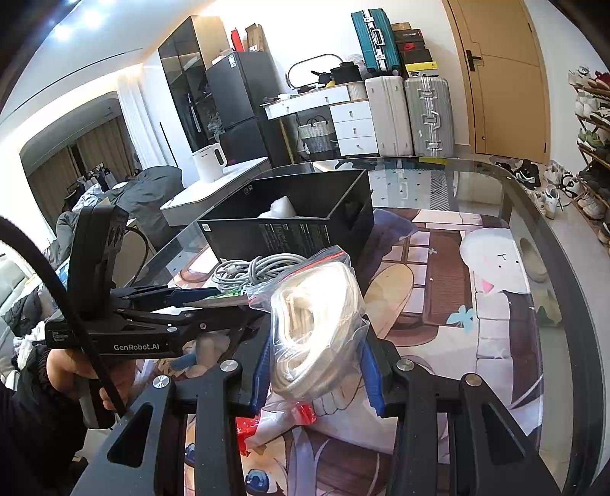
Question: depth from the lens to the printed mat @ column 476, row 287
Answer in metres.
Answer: 0.18 m

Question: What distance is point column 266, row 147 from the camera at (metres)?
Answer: 2.10 m

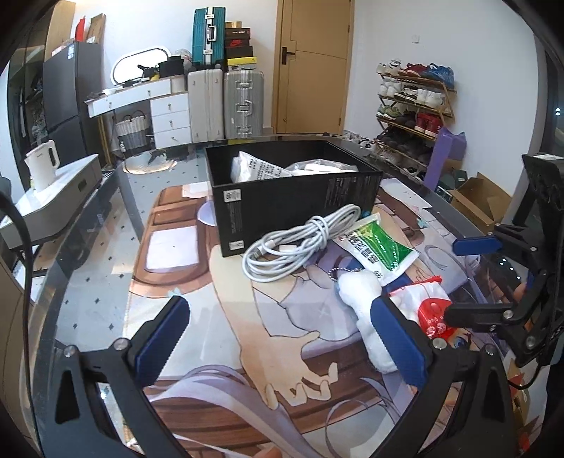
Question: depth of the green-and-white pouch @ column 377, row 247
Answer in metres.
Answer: 0.21 m

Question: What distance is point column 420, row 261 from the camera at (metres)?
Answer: 0.21 m

